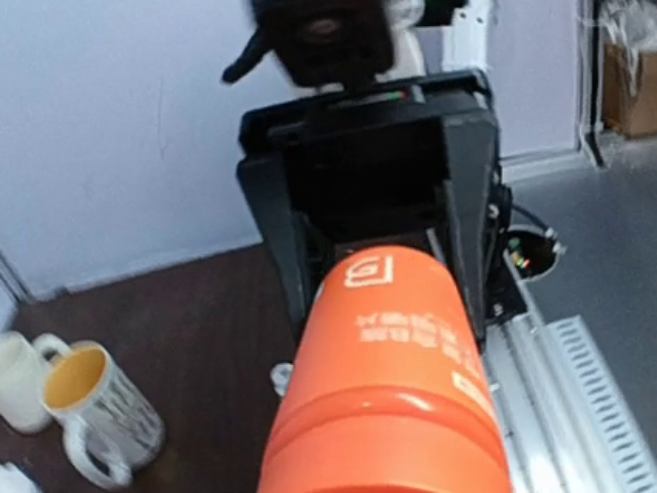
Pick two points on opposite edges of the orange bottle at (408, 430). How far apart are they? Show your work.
Physical size ≈ 4.3 cm
Edges: (272, 430), (498, 430)
Size in the image = 498 - 272 = 226 px
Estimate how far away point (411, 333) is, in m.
0.113
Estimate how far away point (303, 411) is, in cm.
9.4
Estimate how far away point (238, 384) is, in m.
0.557
